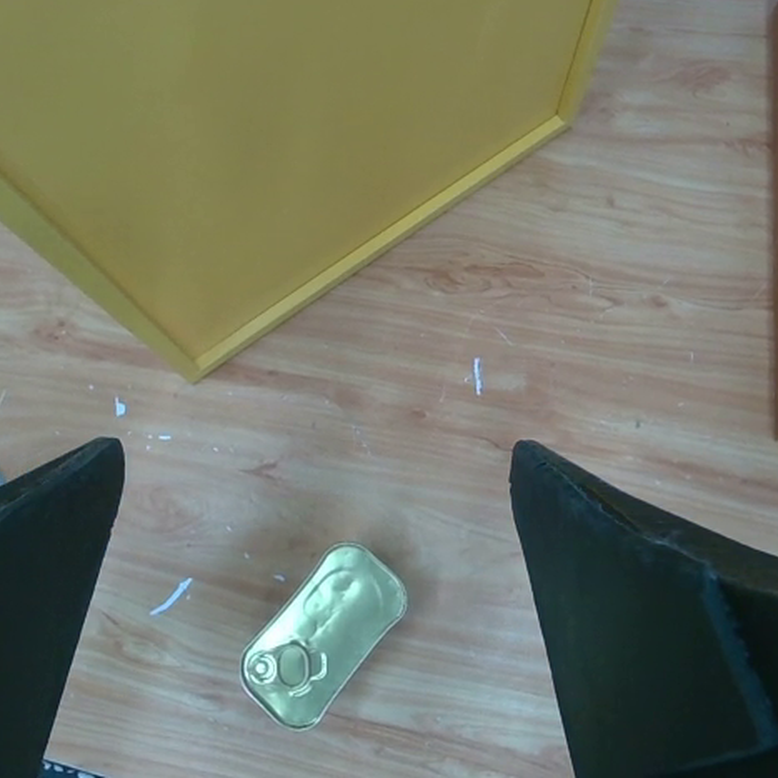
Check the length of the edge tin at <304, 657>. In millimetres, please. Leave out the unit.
101
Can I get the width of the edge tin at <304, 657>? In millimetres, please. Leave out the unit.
53
